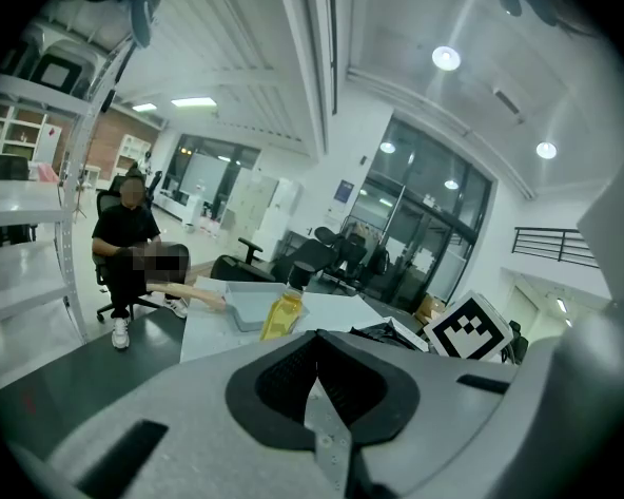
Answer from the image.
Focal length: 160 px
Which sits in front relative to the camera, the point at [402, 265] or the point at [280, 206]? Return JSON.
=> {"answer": "point at [280, 206]"}
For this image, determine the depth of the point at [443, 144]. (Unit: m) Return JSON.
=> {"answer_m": 3.09}
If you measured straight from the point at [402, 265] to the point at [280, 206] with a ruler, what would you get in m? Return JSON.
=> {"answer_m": 3.05}
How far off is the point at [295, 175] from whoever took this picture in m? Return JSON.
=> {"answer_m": 3.29}
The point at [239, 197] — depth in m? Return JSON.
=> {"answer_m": 3.04}
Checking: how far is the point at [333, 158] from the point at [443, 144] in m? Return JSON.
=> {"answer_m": 3.14}
